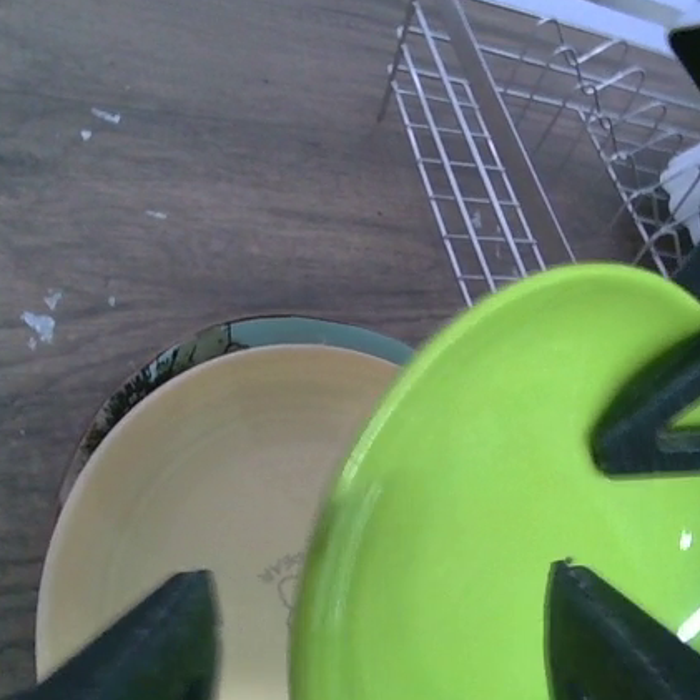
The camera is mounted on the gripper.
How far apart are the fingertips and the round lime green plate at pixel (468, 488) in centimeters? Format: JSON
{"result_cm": 6.1}
